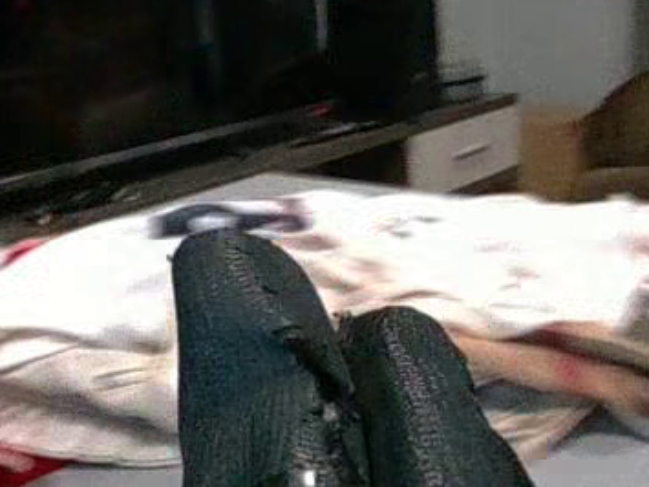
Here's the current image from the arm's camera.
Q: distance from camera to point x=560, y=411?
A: ~15.0 in
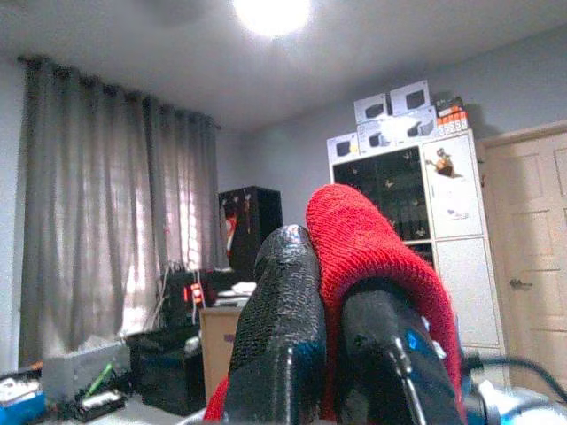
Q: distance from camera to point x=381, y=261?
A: ~2.6 in
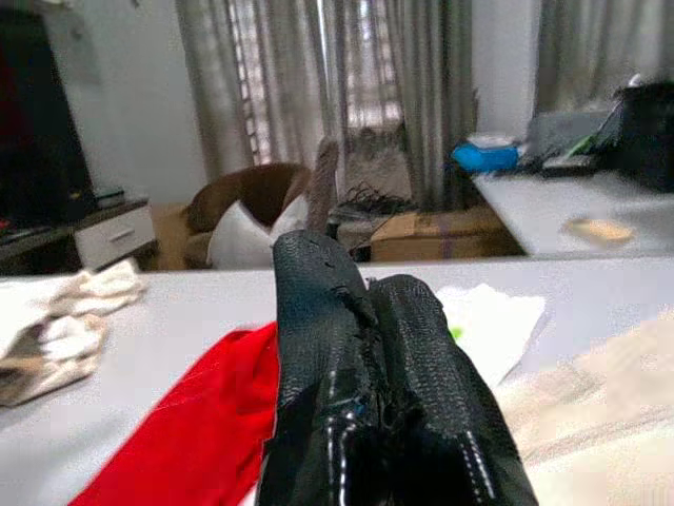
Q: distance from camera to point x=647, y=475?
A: ~7.6 in
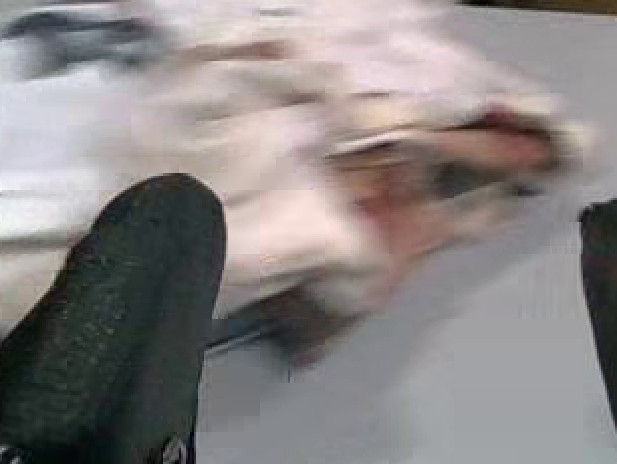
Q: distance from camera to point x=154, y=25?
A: ~13.8 in
